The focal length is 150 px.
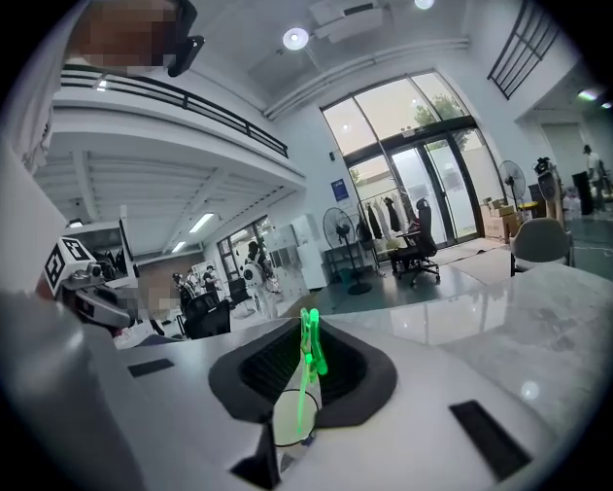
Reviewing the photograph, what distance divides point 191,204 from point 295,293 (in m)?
3.02

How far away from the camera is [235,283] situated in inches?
131.30

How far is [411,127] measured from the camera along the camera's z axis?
2.36 metres

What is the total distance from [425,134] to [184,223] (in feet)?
19.31

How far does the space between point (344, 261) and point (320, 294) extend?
2.959 ft

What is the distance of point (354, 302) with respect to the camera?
1961mm

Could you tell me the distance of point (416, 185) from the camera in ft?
8.53

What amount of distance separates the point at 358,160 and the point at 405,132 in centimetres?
127.9

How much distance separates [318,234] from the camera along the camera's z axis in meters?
3.36

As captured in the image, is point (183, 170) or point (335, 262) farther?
point (335, 262)

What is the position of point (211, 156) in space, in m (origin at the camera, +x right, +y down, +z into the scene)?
(-1.152, -1.086, 1.439)

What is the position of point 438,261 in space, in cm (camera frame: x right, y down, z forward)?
(238.2, 27.8, 212.5)

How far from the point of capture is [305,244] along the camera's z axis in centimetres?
311.6

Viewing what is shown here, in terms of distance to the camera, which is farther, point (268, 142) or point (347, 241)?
point (268, 142)

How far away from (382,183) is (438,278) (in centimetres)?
223.3

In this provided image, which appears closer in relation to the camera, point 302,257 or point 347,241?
point 347,241

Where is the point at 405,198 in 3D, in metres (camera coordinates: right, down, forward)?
(2.039, -0.963, 2.630)

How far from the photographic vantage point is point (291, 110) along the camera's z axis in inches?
126.93

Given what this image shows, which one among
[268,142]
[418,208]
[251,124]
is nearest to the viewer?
[418,208]

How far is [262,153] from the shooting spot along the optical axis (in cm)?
213.1

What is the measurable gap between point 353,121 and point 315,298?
4.16 metres

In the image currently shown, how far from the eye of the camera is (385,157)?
2.73m

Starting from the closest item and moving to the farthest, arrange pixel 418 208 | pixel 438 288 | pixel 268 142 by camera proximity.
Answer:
pixel 438 288
pixel 418 208
pixel 268 142
